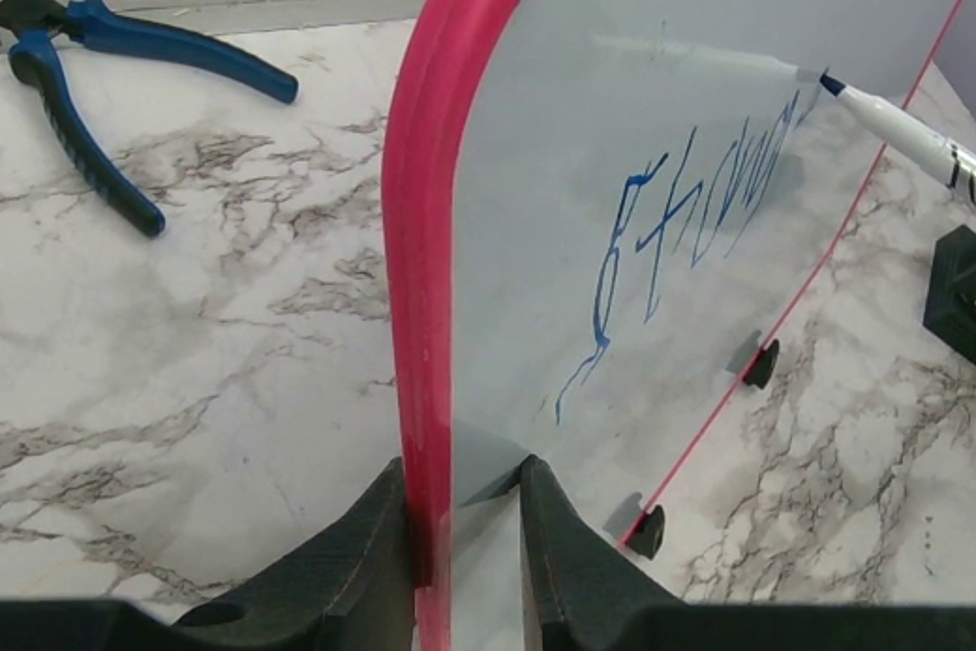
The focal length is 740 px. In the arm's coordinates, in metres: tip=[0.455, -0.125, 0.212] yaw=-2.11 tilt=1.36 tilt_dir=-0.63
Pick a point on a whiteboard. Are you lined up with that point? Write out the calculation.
Whiteboard: at (624, 177)
Going straight down, the gripper lands at: (470, 477)
Offset right in the picture ≈ 0.003 m
Offset up in the picture ≈ 0.030 m
Picture right, in the arm's axes = (cos(yaw), sin(yaw)) = (cos(-2.11), sin(-2.11)) = (-0.513, -0.858)
Picture up, in the arm's axes = (-sin(yaw), cos(yaw)) = (0.858, -0.513)
Move = offset right · picture right + offset up · picture up = 0.003 · (-0.513, -0.858) + 0.030 · (0.858, -0.513) = (0.024, -0.018) m
Goal = tip + move = (0.455, -0.125) + (0.024, -0.018) = (0.479, -0.143) m
Distance to move = √(0.024² + (-0.018)²) = 0.030 m
Lined up (within 0.02 m)? 0.030 ≥ 0.02, so no
